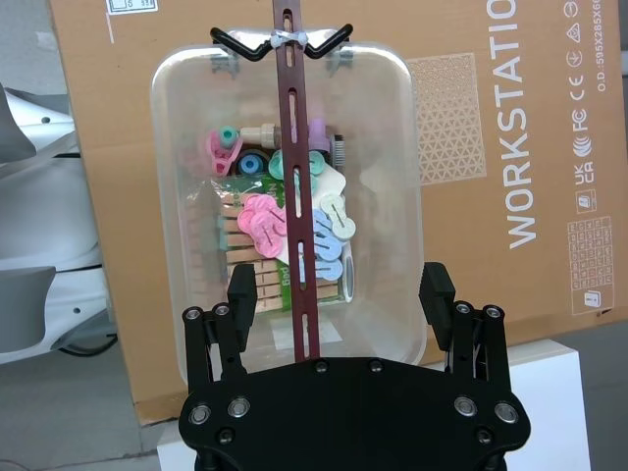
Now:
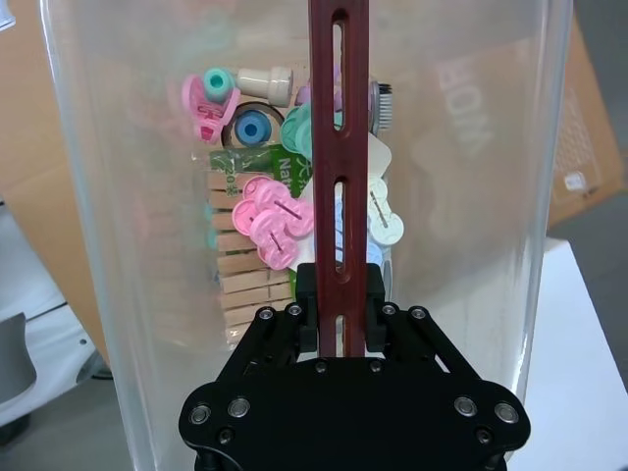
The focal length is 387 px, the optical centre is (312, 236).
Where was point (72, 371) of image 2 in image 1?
[52, 336]
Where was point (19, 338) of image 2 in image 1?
[44, 290]
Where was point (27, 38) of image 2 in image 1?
[163, 26]
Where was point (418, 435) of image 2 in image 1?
on the gripper
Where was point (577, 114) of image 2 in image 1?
[609, 241]
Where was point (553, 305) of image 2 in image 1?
[551, 407]
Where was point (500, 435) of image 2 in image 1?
on the gripper
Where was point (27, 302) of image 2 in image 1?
[49, 257]
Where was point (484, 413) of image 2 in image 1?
on the gripper
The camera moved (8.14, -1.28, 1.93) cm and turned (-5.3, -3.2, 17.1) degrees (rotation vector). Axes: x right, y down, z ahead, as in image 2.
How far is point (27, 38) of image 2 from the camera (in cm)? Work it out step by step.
Same point in image 1: (163, 26)
Lens distortion: small
With the camera's turn undone = (163, 26) rotated by (5.3, 3.2, -17.1) degrees = (119, 36)
Disparity in x = 119 - 27 = 92 px
Pixels from centre = 119 - 312 = -193 px
Depth = (focal length * move right - pixels from centre * move ahead) / disparity = (387 * 8.14 - (-193) * 1.93) / 92 = (3150.18 - (-372.49)) / 92 = 3522.67 / 92 = 38.3 cm
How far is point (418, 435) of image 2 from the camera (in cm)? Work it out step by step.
Same point in image 1: it moves with the camera, so can't triangulate
Depth by eye ~ 10.1 cm
